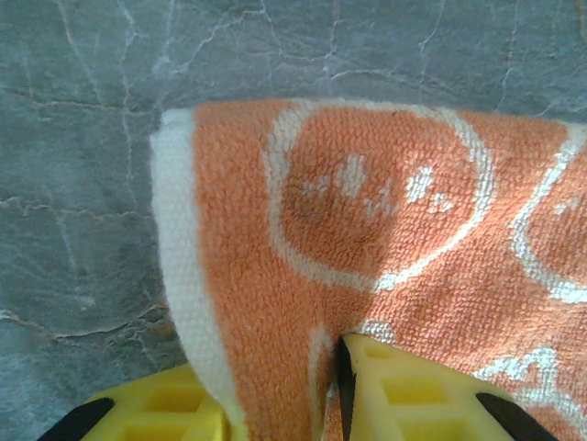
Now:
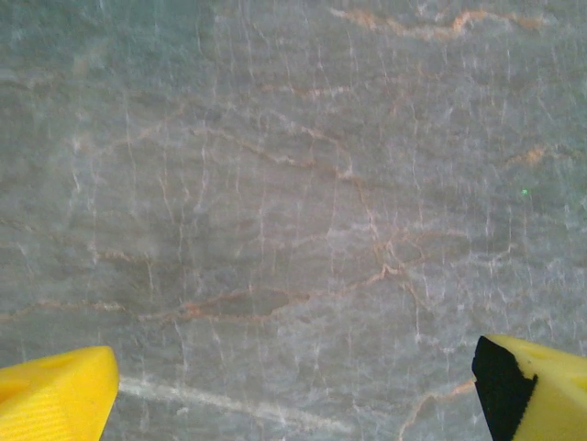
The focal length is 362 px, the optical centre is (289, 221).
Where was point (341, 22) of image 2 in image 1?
out of view
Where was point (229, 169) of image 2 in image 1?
out of view
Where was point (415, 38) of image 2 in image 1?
out of view
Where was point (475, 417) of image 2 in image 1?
out of view
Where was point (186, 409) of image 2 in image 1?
out of view
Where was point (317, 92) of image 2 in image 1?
out of view
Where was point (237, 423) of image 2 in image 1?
out of view
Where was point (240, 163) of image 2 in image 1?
out of view
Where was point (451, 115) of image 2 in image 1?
out of view
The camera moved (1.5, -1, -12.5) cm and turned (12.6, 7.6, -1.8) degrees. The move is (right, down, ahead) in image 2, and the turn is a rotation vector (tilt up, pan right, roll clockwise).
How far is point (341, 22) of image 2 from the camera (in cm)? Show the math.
Match in image 1: out of view, so can't triangulate
Estimated depth: about 22.7 cm
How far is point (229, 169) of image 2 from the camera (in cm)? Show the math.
Match in image 1: out of view, so can't triangulate
Estimated depth: about 20.7 cm
